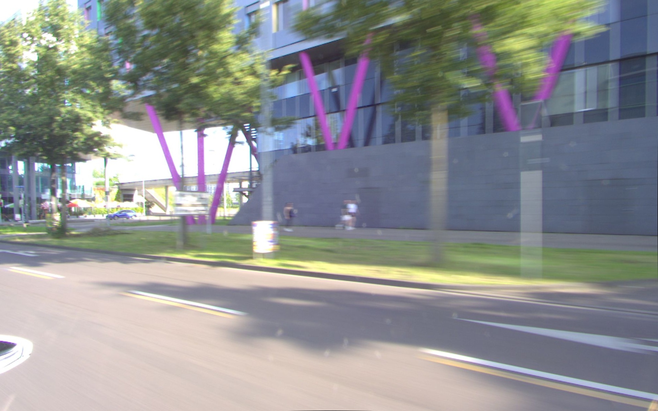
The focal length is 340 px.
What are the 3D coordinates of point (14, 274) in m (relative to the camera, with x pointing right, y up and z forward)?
(-7.86, -1.52, 8.41)

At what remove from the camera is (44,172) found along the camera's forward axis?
191 ft

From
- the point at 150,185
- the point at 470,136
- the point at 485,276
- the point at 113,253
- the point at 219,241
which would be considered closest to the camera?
the point at 485,276

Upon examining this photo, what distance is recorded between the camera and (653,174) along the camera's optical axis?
14.2 metres

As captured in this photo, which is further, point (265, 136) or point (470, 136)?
point (470, 136)

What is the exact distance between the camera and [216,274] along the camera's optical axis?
28.1 feet

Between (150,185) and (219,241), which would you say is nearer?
(219,241)

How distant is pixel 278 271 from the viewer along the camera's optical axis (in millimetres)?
8634

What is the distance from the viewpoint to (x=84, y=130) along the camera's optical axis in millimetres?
18074

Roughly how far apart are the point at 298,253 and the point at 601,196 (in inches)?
548

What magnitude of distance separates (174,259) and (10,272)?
3899 mm

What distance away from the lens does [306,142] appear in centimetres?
2591

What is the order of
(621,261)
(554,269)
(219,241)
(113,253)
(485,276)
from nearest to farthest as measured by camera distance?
1. (485,276)
2. (554,269)
3. (621,261)
4. (113,253)
5. (219,241)

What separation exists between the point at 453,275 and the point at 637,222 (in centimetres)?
1271

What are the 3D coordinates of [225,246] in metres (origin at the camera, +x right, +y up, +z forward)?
(-4.24, -1.37, 13.73)

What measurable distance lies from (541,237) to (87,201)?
6727 centimetres

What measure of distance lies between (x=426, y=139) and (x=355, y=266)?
14.5m

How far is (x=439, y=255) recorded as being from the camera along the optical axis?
27.5 feet

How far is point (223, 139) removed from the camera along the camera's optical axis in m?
15.1

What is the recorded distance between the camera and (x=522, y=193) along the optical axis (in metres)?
16.7

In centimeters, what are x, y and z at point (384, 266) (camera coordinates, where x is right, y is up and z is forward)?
(145, -137, 881)

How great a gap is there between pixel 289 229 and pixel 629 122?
1703cm

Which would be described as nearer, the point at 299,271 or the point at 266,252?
the point at 299,271
